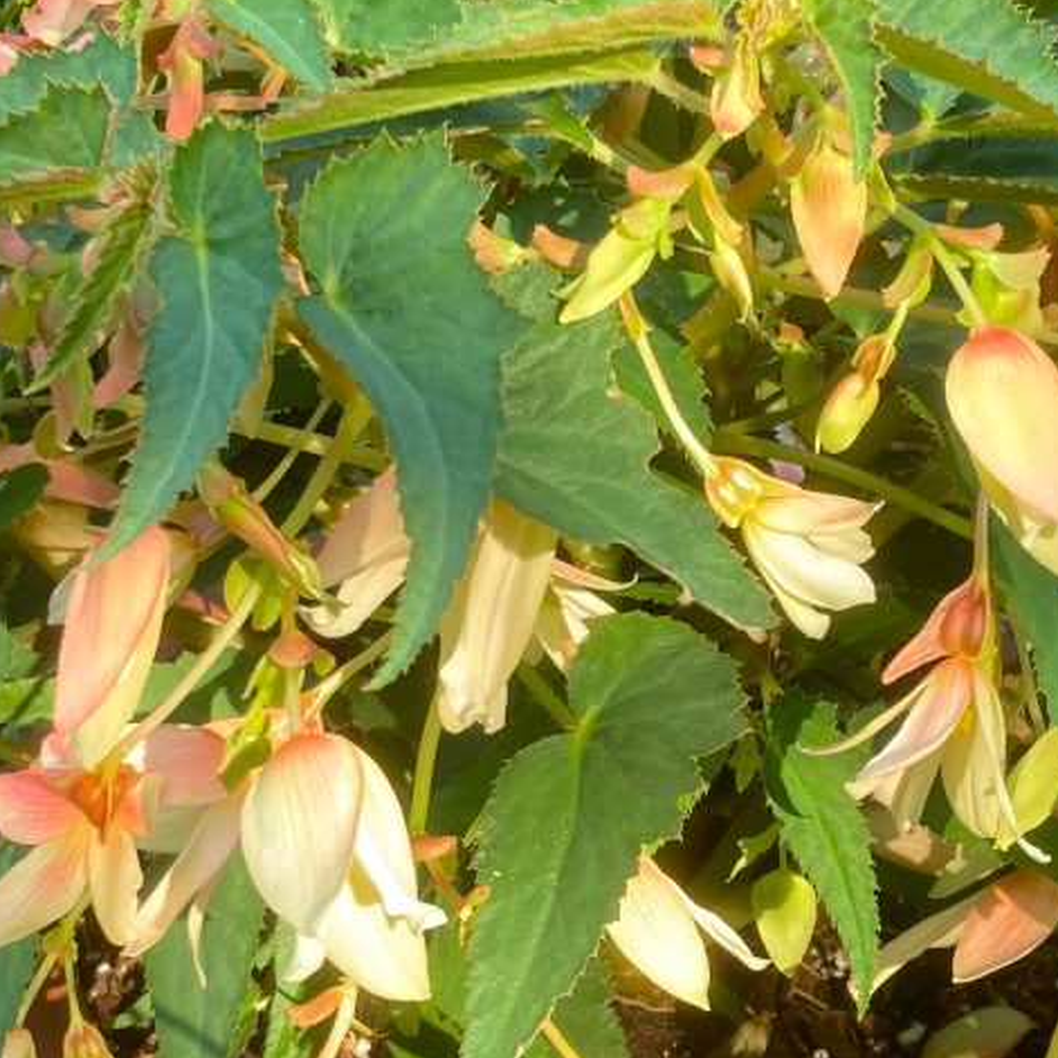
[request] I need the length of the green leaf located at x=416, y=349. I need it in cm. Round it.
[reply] Around 10 cm
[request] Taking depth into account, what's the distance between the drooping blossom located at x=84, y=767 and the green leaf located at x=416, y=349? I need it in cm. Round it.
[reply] Around 13 cm
